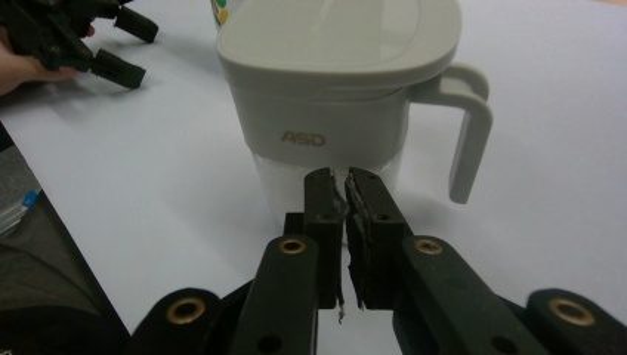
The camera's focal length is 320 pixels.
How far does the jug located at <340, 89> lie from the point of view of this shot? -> approx. 10.5cm
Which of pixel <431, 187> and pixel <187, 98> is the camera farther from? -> pixel <187, 98>
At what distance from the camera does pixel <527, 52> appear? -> approx. 29.1cm
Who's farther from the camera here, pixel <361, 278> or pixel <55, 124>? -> pixel <55, 124>
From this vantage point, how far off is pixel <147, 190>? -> approx. 22.8cm
